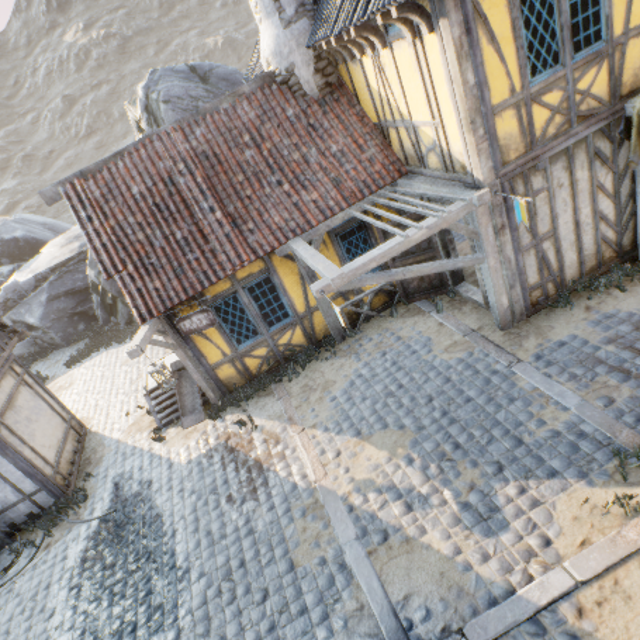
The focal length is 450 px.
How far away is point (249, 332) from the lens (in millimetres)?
10721

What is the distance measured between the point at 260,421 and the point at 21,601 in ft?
19.0

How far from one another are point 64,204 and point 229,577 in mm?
50111

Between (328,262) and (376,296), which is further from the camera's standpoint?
(376,296)

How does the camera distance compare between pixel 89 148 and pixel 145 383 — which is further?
pixel 89 148

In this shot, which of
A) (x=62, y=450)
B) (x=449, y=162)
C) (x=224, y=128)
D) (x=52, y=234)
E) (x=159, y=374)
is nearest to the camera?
(x=449, y=162)

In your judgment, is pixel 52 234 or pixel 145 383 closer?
pixel 145 383

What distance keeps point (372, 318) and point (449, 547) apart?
255 inches

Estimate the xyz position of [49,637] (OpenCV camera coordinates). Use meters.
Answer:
(-4.70, 5.54, 7.31)

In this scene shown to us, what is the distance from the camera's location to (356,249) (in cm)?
1083

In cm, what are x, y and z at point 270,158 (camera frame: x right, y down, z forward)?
(-111, -357, 1044)

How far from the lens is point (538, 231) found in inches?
333

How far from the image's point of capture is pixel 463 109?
7.27 metres

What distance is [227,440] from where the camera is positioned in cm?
985

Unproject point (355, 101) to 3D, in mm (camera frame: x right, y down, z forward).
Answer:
(783, -4853, 10623)

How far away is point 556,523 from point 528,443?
136cm

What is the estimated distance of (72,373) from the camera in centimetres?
1735

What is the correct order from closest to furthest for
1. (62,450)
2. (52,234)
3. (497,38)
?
(497,38), (62,450), (52,234)

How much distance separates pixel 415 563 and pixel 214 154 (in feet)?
29.9

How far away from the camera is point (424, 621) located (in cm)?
528

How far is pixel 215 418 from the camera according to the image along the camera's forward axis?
35.0 feet

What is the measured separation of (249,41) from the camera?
6884 cm

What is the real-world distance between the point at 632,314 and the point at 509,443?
3.50 meters
